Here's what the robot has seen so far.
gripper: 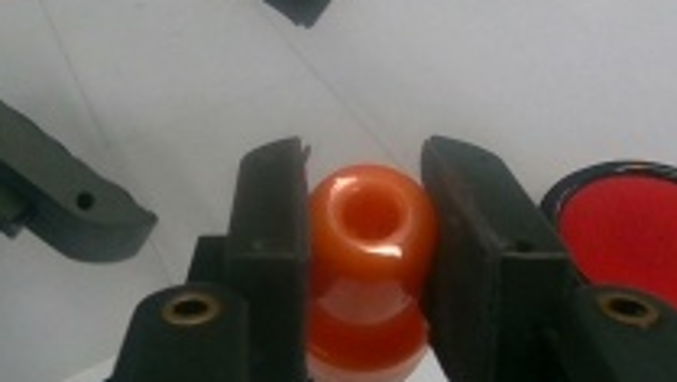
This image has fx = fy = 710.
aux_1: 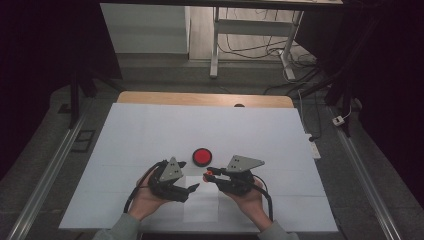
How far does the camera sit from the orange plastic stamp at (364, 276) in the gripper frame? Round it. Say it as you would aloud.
nine centimetres
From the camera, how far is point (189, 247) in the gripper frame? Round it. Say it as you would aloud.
twenty-four centimetres
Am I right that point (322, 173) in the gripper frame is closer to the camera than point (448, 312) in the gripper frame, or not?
no
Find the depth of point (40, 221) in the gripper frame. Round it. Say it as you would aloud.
twelve centimetres
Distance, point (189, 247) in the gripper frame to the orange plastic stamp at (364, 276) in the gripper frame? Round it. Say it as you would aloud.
fifteen centimetres
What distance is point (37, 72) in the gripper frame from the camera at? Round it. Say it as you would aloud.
thirty-one centimetres
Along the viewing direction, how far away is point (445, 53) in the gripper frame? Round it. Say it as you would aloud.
thirty-one centimetres
